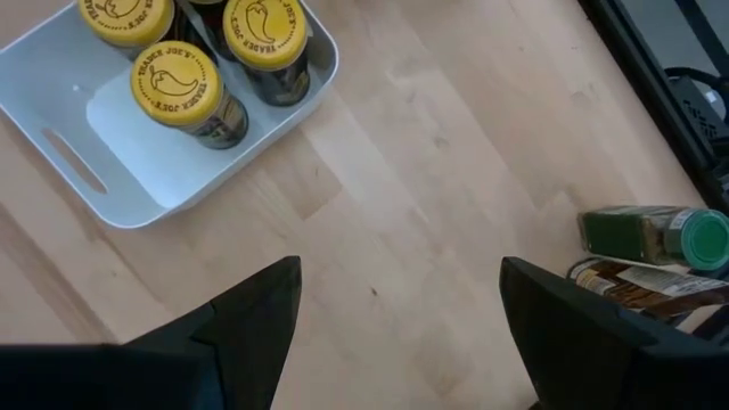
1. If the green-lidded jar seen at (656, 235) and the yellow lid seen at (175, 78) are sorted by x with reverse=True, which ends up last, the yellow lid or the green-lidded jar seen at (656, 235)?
the yellow lid
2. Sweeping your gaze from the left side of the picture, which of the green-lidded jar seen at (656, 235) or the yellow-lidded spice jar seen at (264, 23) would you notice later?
the green-lidded jar
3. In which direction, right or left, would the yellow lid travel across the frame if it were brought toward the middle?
right
